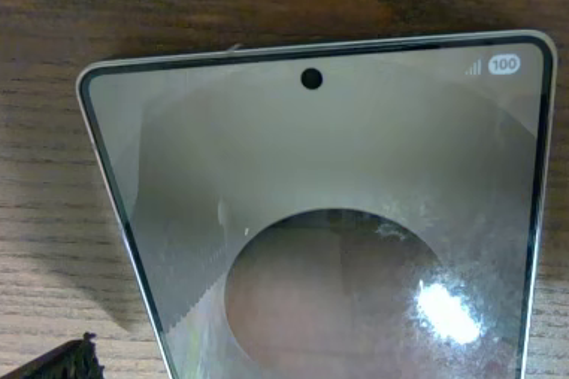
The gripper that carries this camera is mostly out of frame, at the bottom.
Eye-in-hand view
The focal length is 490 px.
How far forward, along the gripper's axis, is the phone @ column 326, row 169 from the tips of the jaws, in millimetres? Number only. 17
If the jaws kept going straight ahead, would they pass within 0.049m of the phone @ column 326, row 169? Yes.
